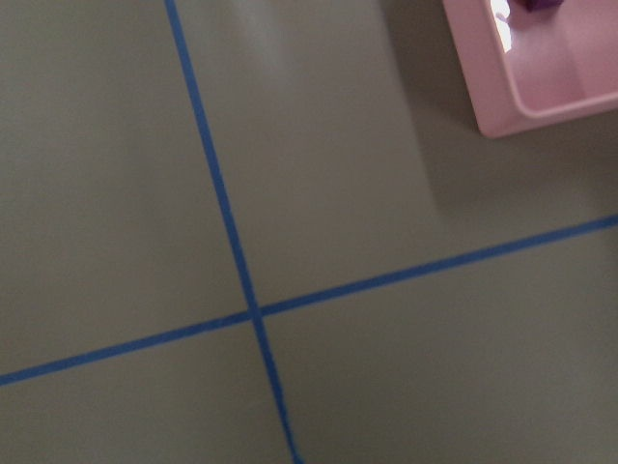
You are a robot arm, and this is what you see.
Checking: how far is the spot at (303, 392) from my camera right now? about 39.6 cm
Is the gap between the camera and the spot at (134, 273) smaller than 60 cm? yep
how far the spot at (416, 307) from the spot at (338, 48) about 21.9 cm
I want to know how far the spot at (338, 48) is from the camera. about 35.1 cm
